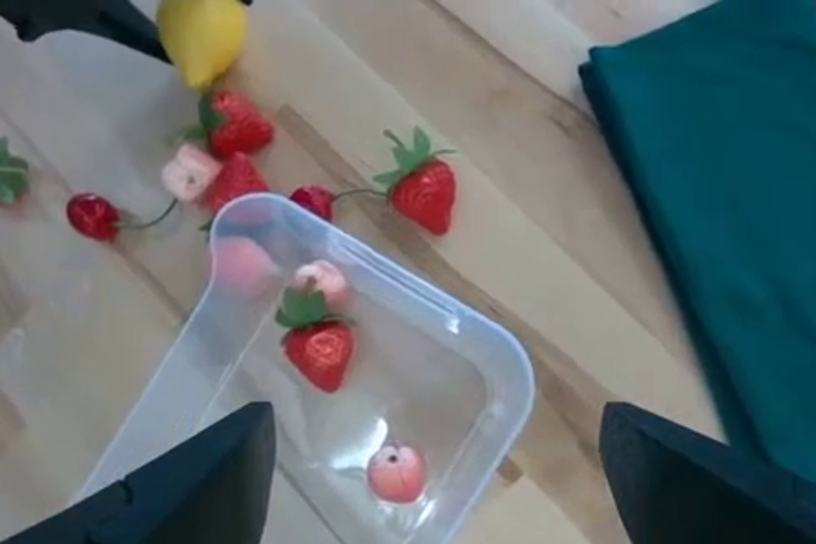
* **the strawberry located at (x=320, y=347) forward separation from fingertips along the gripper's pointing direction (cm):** 16.2
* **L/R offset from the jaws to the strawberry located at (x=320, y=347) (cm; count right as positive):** -4.8
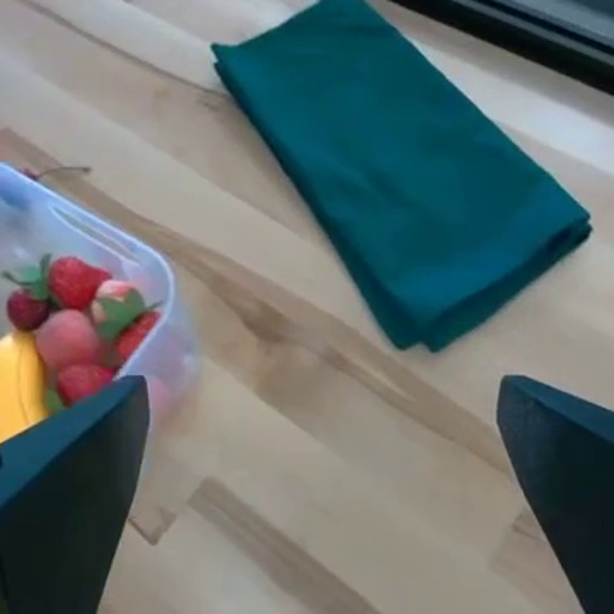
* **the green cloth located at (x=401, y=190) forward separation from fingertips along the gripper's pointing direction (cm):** 22.6
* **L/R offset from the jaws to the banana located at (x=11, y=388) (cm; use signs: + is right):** -14.6
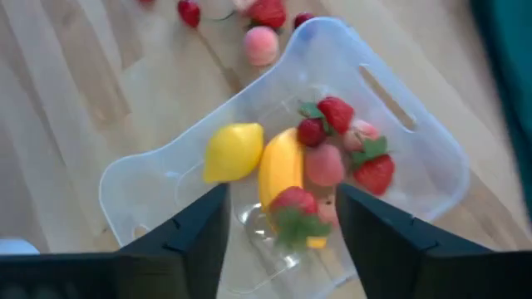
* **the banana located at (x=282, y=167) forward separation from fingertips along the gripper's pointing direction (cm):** 9.3
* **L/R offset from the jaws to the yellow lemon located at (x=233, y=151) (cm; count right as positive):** -3.5
